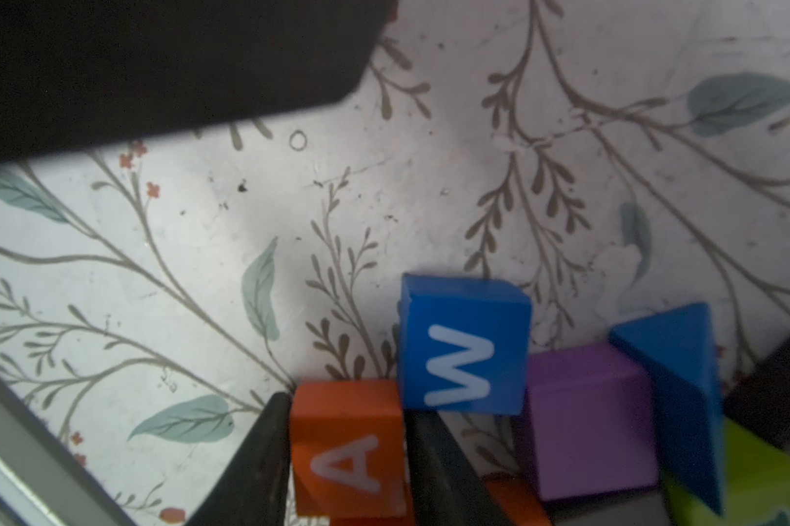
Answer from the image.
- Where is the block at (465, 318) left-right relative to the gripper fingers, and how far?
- 0.028m to the right
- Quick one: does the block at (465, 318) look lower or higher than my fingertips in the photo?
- higher
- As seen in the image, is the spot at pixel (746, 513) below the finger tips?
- yes
